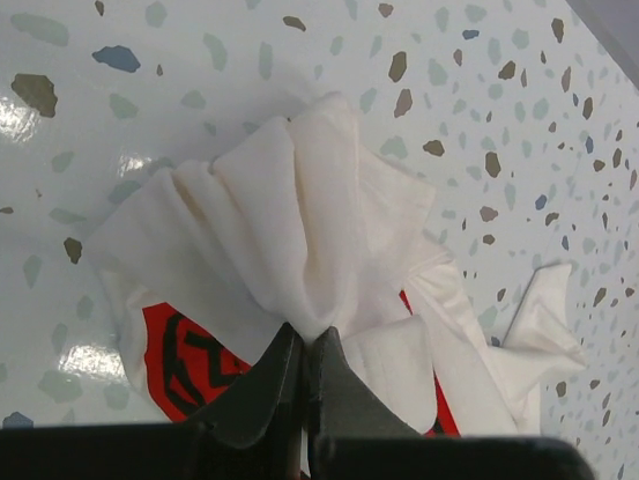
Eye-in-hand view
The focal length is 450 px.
viewer distance to the spot at pixel [287, 258]: 16 cm.
viewer distance to the spot at pixel [415, 183]: 29 cm.
viewer distance to the spot at pixel [459, 19]: 31 cm.
viewer distance to the spot at pixel [378, 275]: 27 cm.
viewer distance to the spot at pixel [132, 96]: 22 cm.
viewer distance to the spot at pixel [140, 163]: 23 cm.
